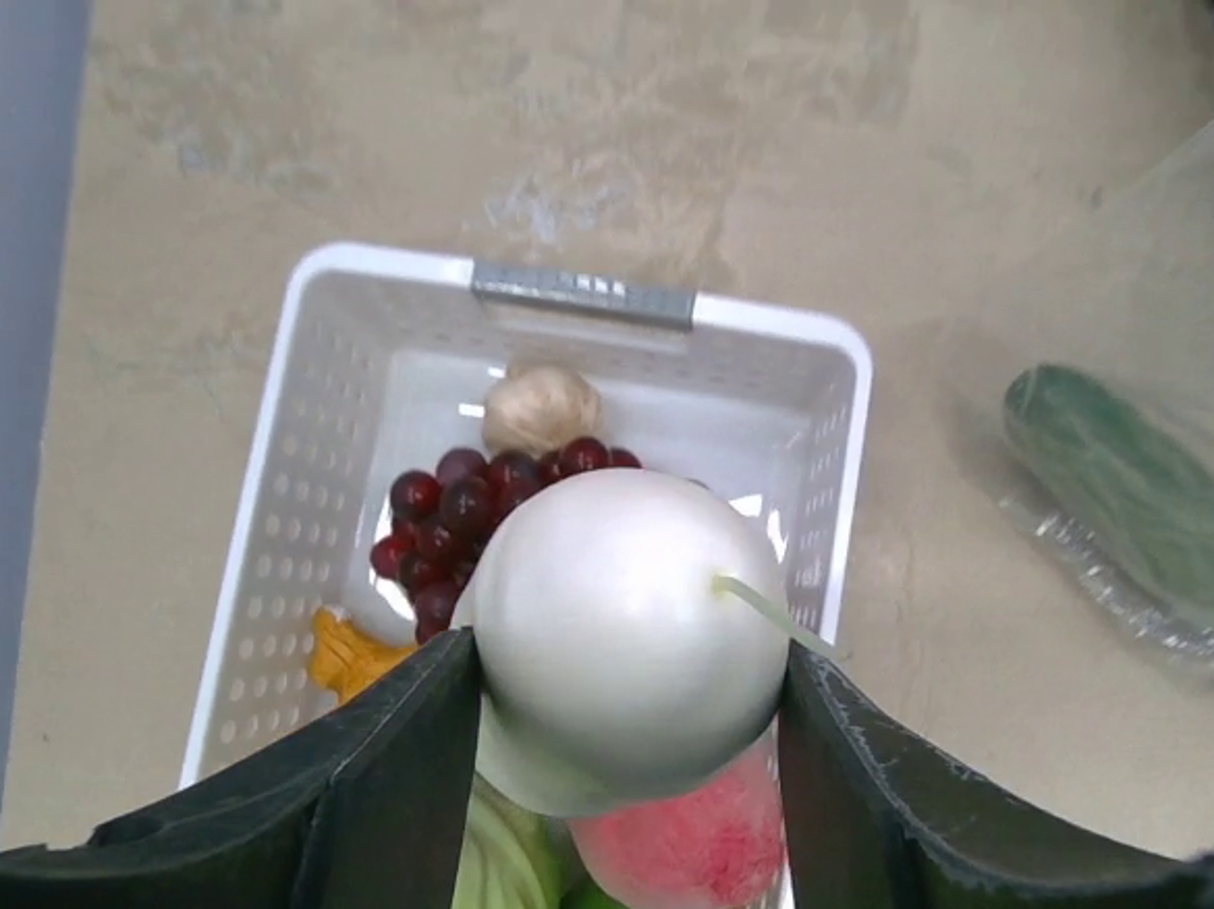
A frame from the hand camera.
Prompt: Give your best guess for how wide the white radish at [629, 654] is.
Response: 4.1 centimetres

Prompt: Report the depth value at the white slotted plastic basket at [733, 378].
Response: 36.5 centimetres

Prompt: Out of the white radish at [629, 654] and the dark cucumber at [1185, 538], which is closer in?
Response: the white radish

